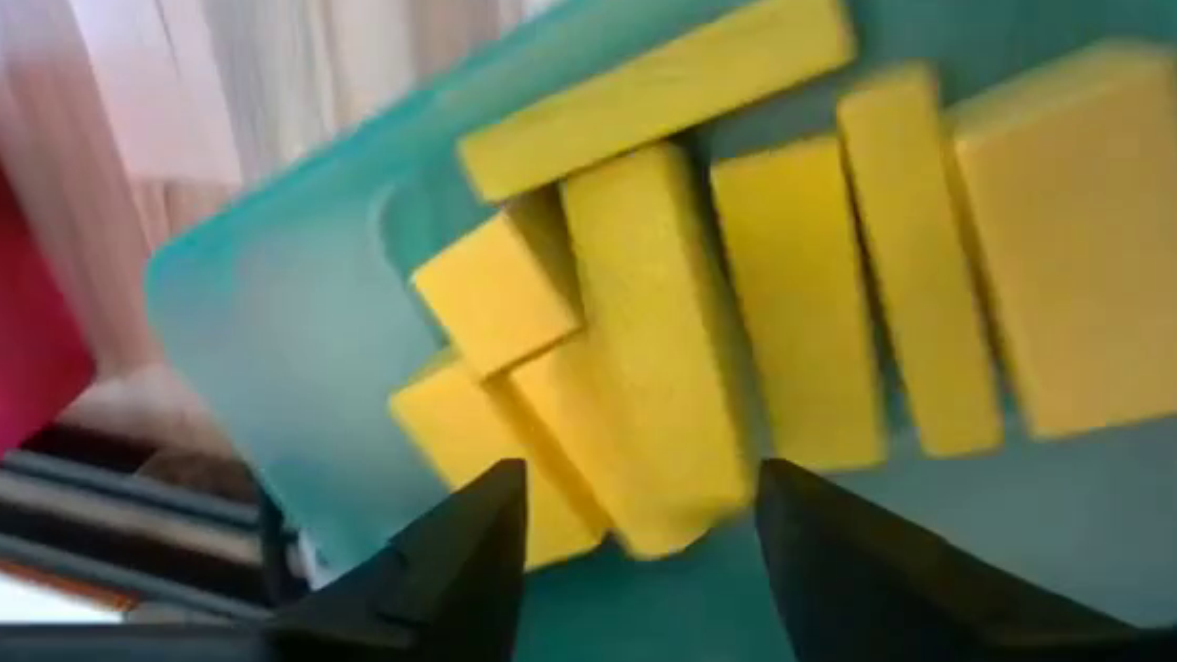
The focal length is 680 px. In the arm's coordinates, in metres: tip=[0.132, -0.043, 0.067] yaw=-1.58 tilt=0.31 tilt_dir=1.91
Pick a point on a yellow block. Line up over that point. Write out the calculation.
Yellow block: at (780, 40)
Spot straight below the gripper: (699, 325)
Gap right in the picture ≈ 0.013 m
Gap up in the picture ≈ 0.066 m
Picture right, in the arm's axes = (cos(yaw), sin(yaw)) = (cos(-1.58), sin(-1.58)) = (-0.009, -1.000)
Picture up, in the arm's axes = (-sin(yaw), cos(yaw)) = (1.000, -0.009)
Move = gap right × picture right + gap up × picture up = 0.013 × (-0.009, -1.000) + 0.066 × (1.000, -0.009) = (0.066, -0.014) m
Goal = tip + move = (0.132, -0.043) + (0.066, -0.014) = (0.198, -0.057) m
Length of the move = √(0.066² + (-0.014)²) = 0.067 m
Already lined up (within 0.02 m)? 0.067 ≥ 0.02, so no
